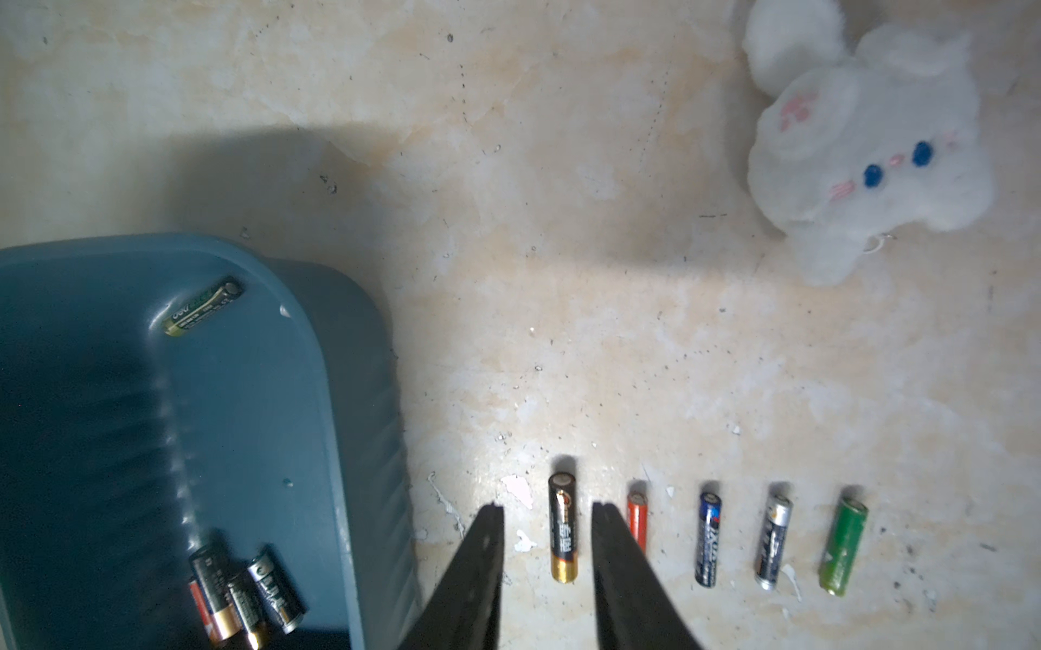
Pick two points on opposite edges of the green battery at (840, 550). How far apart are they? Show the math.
Physical span: about 4.5 cm
Endpoints: (828, 592), (856, 500)
Apparent span = sqrt((856 - 828)^2 + (592 - 500)^2) = 96 px
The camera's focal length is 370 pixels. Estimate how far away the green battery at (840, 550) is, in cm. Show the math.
Depth = focal length * physical span / apparent span = 370 * 4.5 / 96 = 17.3 cm
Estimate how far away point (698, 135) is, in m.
0.164
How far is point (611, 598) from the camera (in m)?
0.071
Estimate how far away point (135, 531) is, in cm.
19.1
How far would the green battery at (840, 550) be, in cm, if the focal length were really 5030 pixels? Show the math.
Depth = focal length * physical span / apparent span = 5030 * 4.5 / 96 = 235.8 cm
